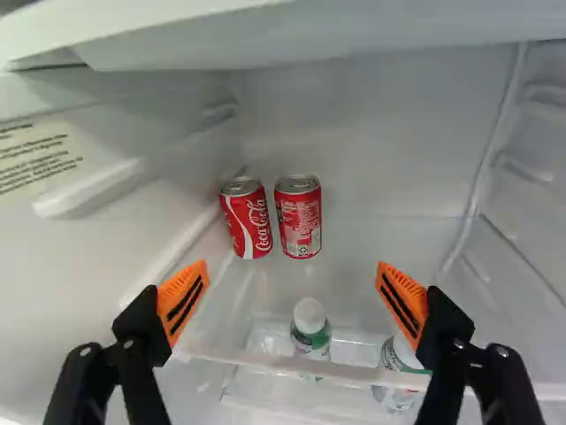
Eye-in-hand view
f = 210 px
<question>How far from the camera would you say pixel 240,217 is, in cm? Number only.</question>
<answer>25.7</answer>
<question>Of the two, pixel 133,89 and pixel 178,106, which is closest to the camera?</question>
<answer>pixel 133,89</answer>
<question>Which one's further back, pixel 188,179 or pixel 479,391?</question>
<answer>pixel 188,179</answer>
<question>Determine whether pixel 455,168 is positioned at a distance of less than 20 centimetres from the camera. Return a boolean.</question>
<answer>false</answer>
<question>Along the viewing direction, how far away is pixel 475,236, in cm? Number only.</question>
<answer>34.1</answer>
